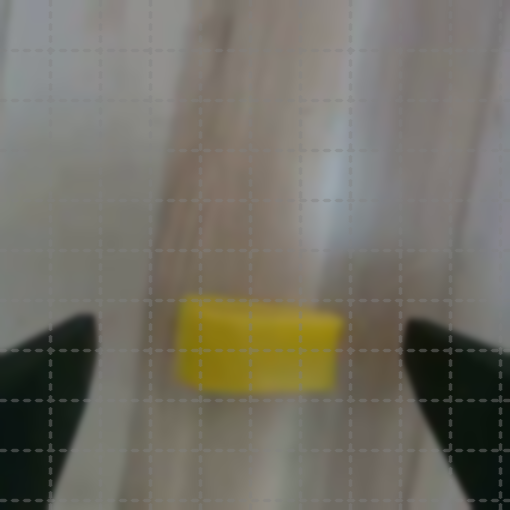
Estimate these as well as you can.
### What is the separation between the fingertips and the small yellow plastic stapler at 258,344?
~7 mm

